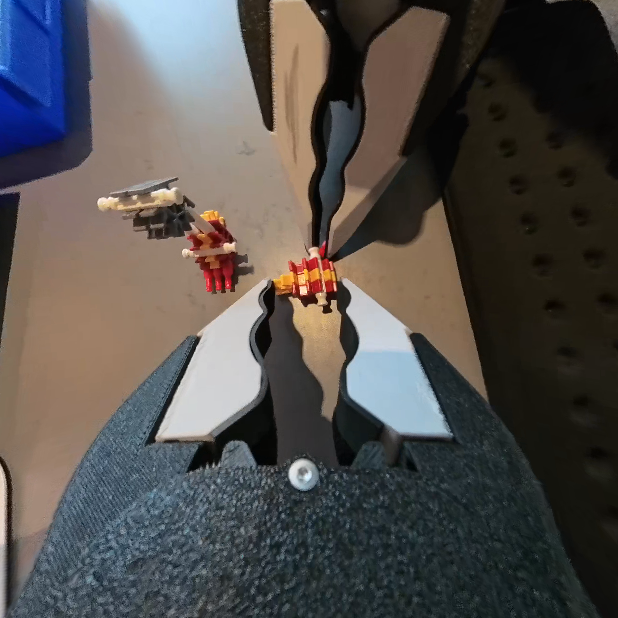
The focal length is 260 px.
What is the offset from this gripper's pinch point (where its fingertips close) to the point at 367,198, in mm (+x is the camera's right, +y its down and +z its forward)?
(28, -38, -27)

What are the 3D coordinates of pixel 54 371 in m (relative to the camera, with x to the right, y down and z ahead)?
(-0.171, 0.042, 0.175)

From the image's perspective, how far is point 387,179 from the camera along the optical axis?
0.118 meters

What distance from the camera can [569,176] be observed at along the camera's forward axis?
5.14 inches

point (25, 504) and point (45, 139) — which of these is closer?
point (25, 504)

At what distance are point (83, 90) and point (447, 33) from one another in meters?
0.268

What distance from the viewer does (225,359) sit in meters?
0.083

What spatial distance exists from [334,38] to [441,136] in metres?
0.086

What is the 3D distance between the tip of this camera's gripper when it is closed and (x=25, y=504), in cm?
22.7

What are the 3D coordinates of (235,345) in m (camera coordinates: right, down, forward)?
(-0.025, 0.012, 0.088)

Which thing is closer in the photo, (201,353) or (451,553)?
(451,553)

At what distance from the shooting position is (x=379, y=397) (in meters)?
0.071

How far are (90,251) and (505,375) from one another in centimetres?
26.8

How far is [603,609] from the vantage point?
0.340ft

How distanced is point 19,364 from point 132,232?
11.9cm

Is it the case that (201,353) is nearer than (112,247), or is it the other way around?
(201,353)

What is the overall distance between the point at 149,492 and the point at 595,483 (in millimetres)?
168

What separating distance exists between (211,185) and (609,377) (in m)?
0.240

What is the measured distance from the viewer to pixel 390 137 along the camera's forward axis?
107 millimetres

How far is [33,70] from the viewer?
166 mm

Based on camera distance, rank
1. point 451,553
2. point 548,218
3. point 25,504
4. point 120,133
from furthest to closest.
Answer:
point 120,133 > point 25,504 > point 548,218 > point 451,553

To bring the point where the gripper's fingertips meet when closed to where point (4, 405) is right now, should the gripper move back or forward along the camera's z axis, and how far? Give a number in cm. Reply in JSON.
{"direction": "forward", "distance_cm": 2.4}

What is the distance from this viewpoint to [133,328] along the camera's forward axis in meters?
0.172

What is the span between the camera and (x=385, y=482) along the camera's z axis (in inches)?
1.97

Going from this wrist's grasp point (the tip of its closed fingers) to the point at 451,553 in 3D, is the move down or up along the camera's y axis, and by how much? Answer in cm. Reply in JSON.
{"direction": "down", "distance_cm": 5.5}

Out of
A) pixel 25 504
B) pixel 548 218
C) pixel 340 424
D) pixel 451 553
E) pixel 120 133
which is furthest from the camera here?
pixel 120 133

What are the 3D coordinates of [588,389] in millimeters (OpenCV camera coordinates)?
(124, 36, 115)
